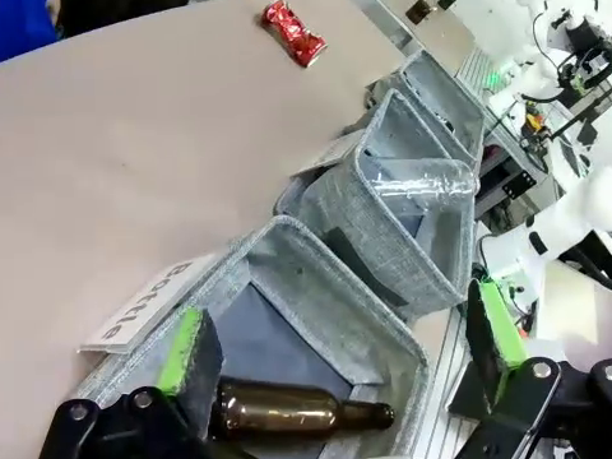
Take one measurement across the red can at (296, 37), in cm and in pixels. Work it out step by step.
Physical span ≈ 12.0 cm
Endpoints: (266, 7), (316, 57)
Span in the image = √((316 - 266)² + (57 - 7)²) = 71 px
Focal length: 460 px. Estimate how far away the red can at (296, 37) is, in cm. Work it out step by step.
Depth = focal length × physical span / span in the image = 460 × 12.0 / 71 = 77.7 cm
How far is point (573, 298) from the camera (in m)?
1.12
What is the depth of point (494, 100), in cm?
201.9
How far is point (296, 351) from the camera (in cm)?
43.5
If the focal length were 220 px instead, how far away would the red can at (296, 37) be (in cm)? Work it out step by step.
Depth = focal length × physical span / span in the image = 220 × 12.0 / 71 = 37.2 cm
